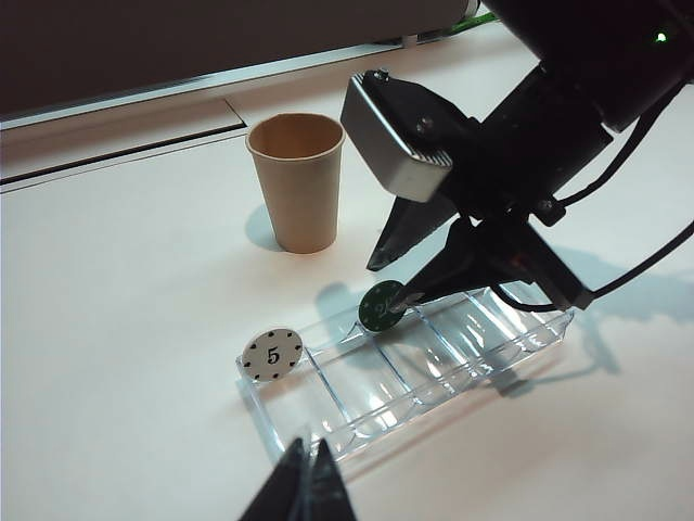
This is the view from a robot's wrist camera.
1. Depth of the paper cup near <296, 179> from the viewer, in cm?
34.9
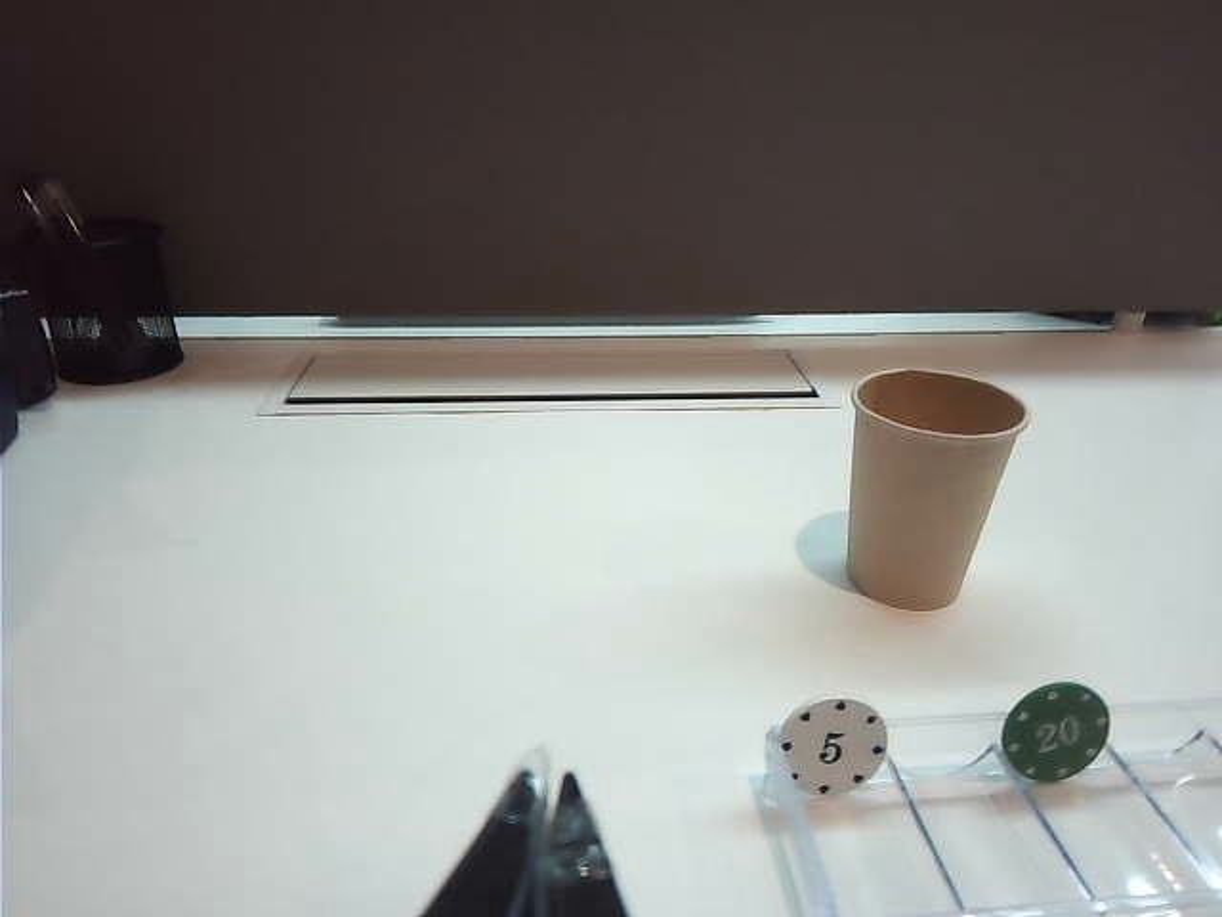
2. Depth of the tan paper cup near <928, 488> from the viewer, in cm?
36.2
